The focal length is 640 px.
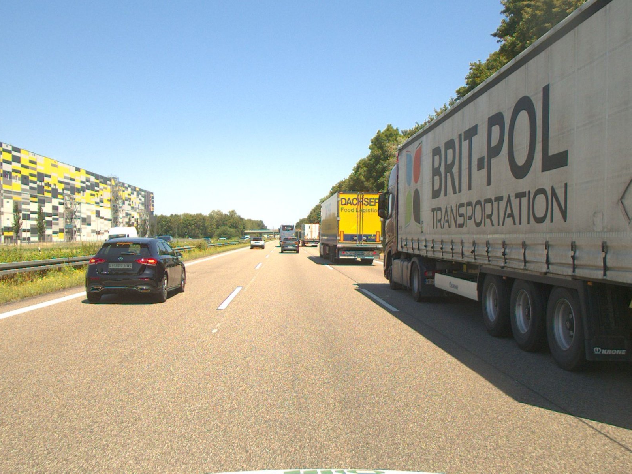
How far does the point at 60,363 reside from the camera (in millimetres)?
7557

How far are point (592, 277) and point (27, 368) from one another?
6367 mm

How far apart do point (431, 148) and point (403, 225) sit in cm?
368

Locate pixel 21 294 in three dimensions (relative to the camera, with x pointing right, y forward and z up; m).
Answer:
(-7.16, 15.34, -1.32)

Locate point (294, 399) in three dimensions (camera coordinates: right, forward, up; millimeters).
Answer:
(-202, 6061, -1476)

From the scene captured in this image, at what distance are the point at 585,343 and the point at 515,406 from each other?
6.09ft

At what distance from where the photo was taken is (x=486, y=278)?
12576mm

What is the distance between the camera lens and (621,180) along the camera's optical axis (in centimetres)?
637

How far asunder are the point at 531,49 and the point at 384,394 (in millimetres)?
4986

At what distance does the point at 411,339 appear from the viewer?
31.9 feet

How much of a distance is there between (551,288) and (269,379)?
382cm

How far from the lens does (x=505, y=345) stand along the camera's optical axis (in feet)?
30.8

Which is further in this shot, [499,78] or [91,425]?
[499,78]

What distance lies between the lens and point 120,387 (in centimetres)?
640

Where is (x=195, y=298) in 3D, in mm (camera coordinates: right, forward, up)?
(-3021, 15895, -1454)

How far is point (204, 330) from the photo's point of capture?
10402 mm

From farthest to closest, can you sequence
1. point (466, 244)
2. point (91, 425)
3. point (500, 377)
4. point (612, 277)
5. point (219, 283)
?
point (219, 283) → point (466, 244) → point (500, 377) → point (612, 277) → point (91, 425)

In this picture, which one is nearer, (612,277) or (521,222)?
(612,277)

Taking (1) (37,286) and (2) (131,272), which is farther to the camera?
(1) (37,286)

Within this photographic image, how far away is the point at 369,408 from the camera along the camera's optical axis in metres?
5.77

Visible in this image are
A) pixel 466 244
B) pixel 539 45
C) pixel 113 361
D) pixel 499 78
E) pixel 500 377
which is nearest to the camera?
pixel 500 377

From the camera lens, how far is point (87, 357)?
797cm

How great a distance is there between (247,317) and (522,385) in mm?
6359
